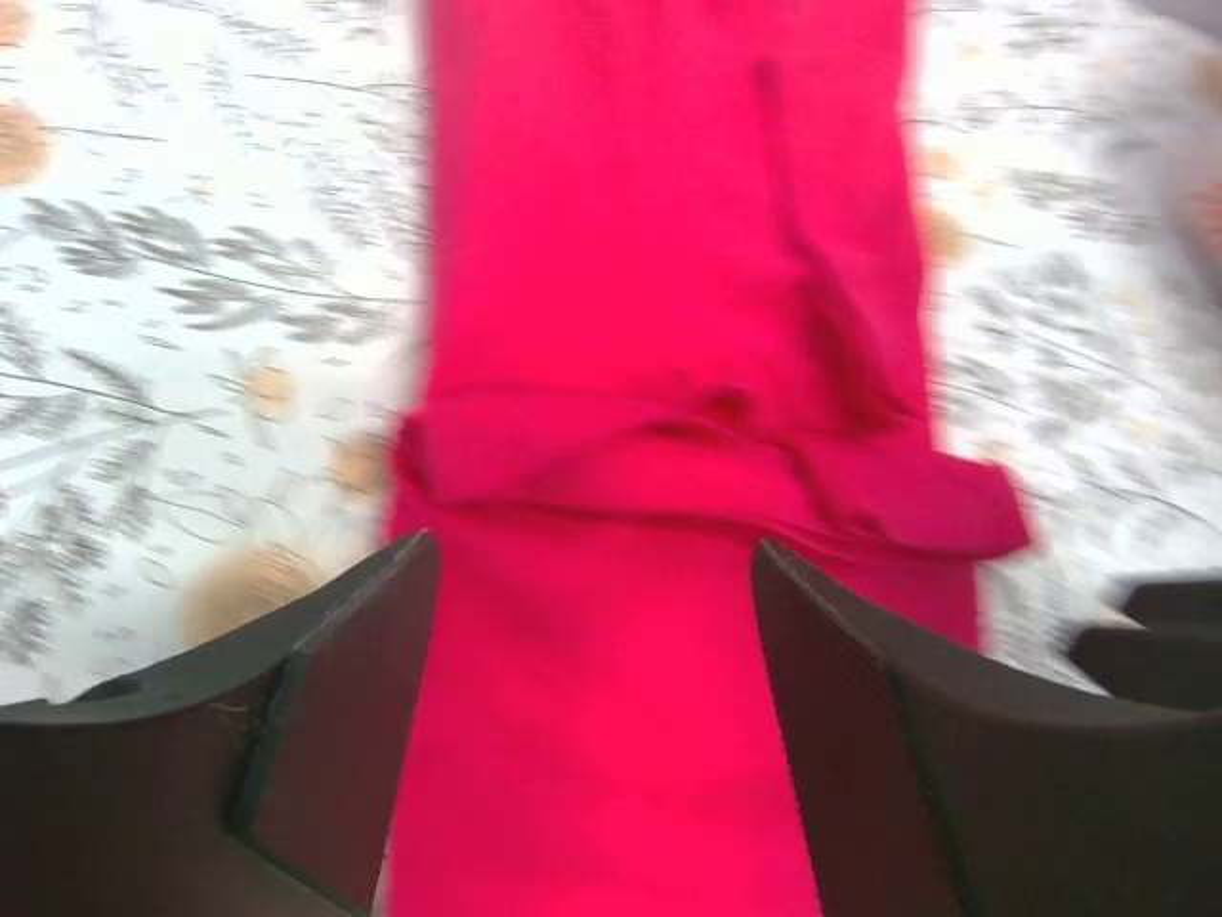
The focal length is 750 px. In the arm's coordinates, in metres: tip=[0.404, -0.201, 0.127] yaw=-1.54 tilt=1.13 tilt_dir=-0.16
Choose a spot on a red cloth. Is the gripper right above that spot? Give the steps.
Red cloth: at (680, 367)
Spot straight below the gripper: (480, 582)
Error right in the image ≈ 0.069 m
Error up in the image ≈ 0.078 m
Image right, in the arm's axes = (cos(yaw), sin(yaw)) = (cos(-1.54), sin(-1.54)) = (0.031, -1.000)
Image up, in the arm's axes = (-sin(yaw), cos(yaw)) = (1.000, 0.031)
Move = error right * image right + error up * image up = 0.069 * (0.031, -1.000) + 0.078 * (1.000, 0.031) = (0.080, -0.067) m
Goal = tip + move = (0.404, -0.201) + (0.080, -0.067) = (0.484, -0.268) m
Length of the move = sqrt(0.080^2 + (-0.067)^2) = 0.104 m
Lined up (within 0.02 m)? 0.104 >= 0.02, so no
